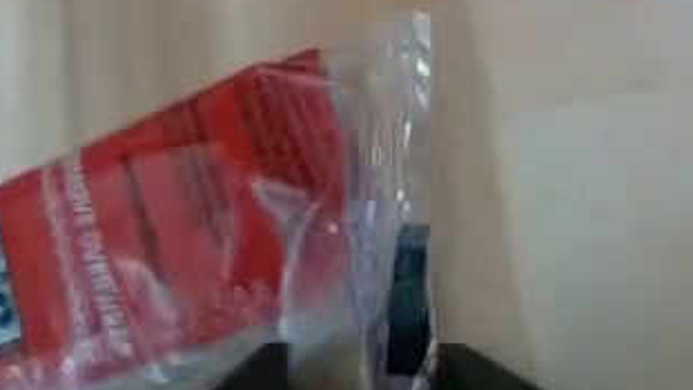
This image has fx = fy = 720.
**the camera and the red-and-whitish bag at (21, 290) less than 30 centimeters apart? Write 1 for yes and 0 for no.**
1

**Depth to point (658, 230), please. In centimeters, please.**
It's roughly 10.9 centimeters from the lens.

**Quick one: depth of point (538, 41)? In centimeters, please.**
Approximately 12.0 centimeters.

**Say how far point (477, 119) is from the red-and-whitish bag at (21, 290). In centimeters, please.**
About 8.0 centimeters.

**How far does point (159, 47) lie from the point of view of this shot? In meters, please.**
About 0.132 meters.

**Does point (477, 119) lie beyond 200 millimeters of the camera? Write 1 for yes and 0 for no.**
0

